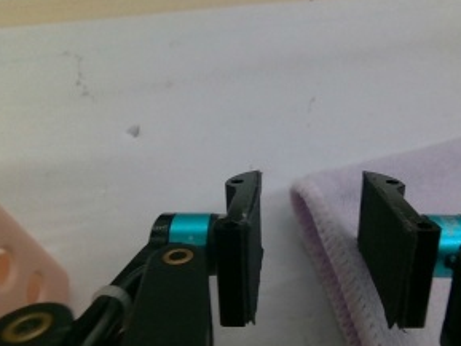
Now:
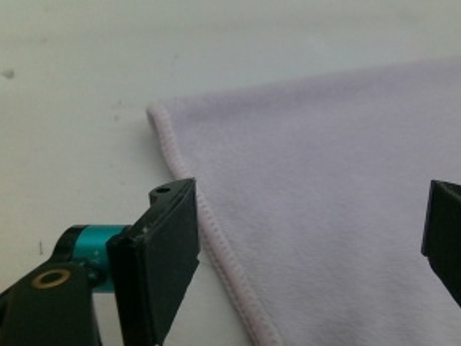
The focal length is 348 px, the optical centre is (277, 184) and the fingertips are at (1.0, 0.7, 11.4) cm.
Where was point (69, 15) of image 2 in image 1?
[194, 50]
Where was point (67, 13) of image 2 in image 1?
[193, 48]
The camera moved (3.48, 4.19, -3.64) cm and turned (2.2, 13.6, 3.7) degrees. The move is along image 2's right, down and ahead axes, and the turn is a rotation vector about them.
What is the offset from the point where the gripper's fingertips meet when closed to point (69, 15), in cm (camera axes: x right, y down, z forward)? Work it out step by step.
Same point in image 1: (194, 50)
Lens distortion: small
With the camera's turn undone = (194, 50) rotated by (-2.2, -13.6, -3.7) degrees = (92, 62)
Shift in y = 62 - 15 = 47 px
Pixels from centre = 62 - 184 = -122 px
Depth = (focal length * move down - pixels from centre * move ahead) / shift = (348 * 4.19 - (-122) * (-3.64)) / 47 = (1458.12 - 444.08) / 47 = 1014.04 / 47 = 21.6 cm
Right of the camera ≈ -13.1 cm
Down from the camera ≈ -10.7 cm
From the fingertips = (right, down, depth) - fingertips = (-13.1, -10.7, 21.6) - (1.0, 0.7, 11.4) = (-14.1, -11.4, 10.2) cm
Between the fingers? no
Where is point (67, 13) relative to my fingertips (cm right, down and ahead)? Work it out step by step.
Same point in image 1: (193, 48)
Lens distortion: small
With the camera's turn undone = (193, 48) rotated by (-2.2, -13.6, -3.7) degrees = (91, 60)
Shift in y = 60 - 13 = 47 px
Pixels from centre = 60 - 184 = -124 px
Depth = (focal length * move down - pixels from centre * move ahead) / shift = (348 * 4.19 - (-124) * (-3.64)) / 47 = (1458.12 - 451.36) / 47 = 1006.76 / 47 = 21.4 cm
Right of the camera ≈ -13.1 cm
Down from the camera ≈ -10.7 cm
From the fingertips = (right, down, depth) - fingertips = (-13.1, -10.7, 21.4) - (1.0, 0.7, 11.4) = (-14.1, -11.4, 10.0) cm
Between the fingers? no
